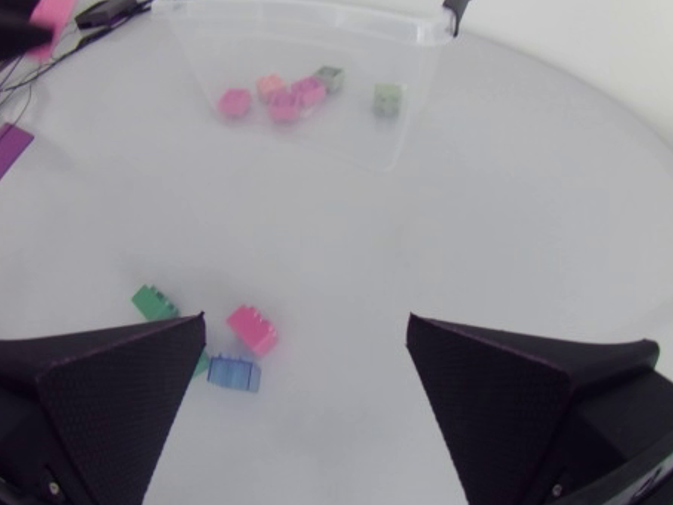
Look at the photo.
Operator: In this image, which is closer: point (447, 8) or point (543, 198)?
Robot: Point (447, 8)
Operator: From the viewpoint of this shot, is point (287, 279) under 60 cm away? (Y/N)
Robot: Y
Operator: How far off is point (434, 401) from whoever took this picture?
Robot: Approx. 8.8 cm
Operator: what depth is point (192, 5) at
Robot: Approx. 21.4 cm
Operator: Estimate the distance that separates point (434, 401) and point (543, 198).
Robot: Approx. 33.1 cm
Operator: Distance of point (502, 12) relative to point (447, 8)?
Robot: Approx. 44.6 cm
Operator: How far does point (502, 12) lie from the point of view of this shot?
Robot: Approx. 45.1 cm
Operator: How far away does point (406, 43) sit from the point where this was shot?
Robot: Approx. 18.2 cm
